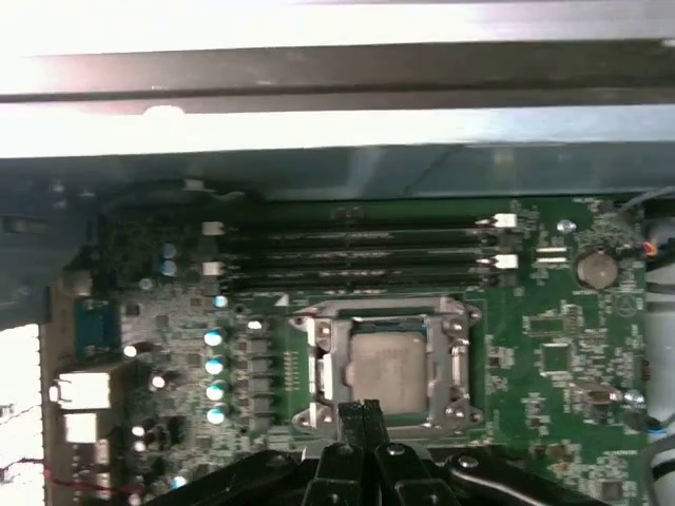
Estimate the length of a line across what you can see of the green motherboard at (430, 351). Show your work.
True size ≈ 27.5 cm
Edges: (137, 351), (643, 351)
Apparent size = 643 - 137 = 506 px
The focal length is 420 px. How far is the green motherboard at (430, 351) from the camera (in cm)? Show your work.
Depth = focal length * true size / apparent size = 420 * 27.5 / 506 = 22.8 cm
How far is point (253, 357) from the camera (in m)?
0.22
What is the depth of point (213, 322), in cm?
22.6
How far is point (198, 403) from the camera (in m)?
0.23
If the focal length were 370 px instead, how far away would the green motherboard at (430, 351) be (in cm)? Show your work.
Depth = focal length * true size / apparent size = 370 * 27.5 / 506 = 20.1 cm
